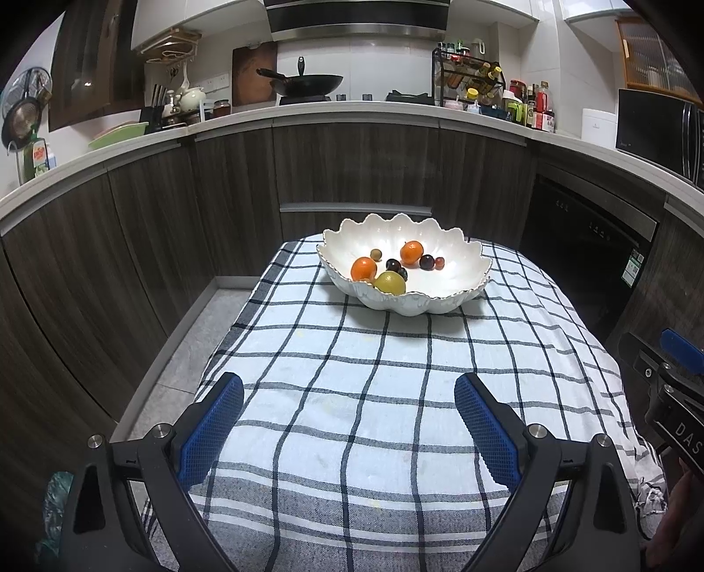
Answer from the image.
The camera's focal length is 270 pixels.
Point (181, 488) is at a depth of 2 inches.
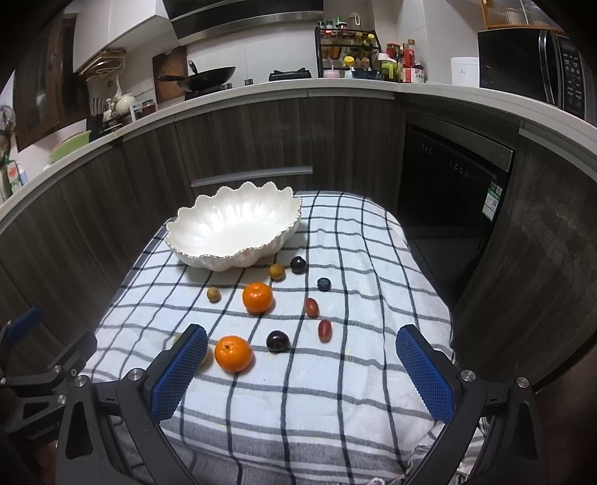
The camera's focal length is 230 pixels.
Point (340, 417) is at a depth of 8 inches.
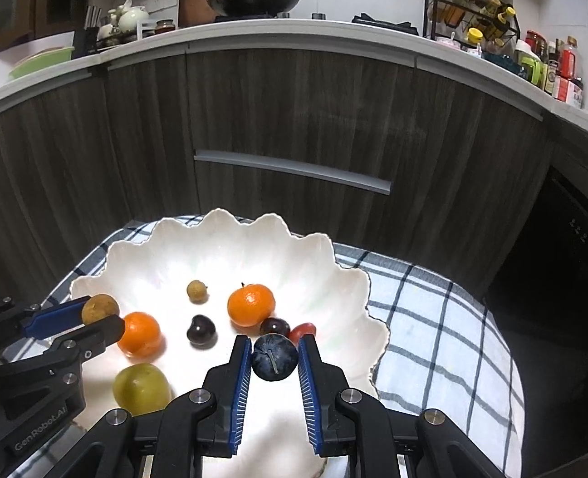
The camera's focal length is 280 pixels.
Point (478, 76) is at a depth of 18 inches.
